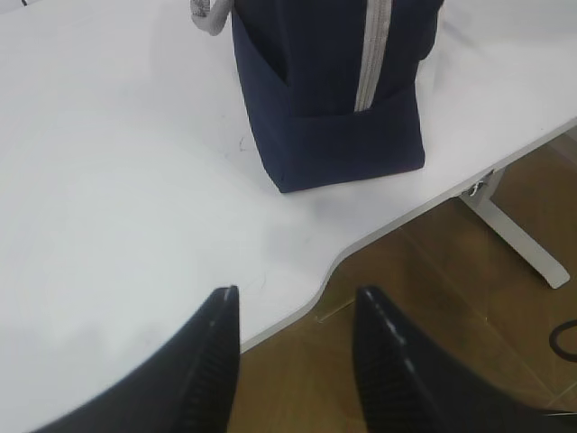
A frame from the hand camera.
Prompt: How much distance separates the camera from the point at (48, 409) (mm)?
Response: Judging by eye, the point at (48, 409) is 310 mm from the camera.

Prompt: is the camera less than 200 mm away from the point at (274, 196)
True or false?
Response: False

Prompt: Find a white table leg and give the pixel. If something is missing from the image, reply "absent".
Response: (515, 239)

